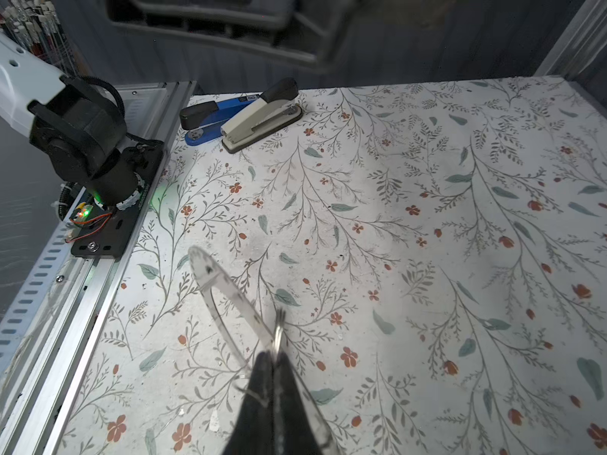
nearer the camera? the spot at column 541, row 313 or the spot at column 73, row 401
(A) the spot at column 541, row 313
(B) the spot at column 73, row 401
(B) the spot at column 73, row 401
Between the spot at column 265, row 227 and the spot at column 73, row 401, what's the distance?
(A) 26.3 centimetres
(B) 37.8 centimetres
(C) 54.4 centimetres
(A) 26.3 centimetres
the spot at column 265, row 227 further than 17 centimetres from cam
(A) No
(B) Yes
(B) Yes
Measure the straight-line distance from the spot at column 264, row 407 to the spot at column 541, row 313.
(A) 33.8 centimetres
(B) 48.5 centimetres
(A) 33.8 centimetres
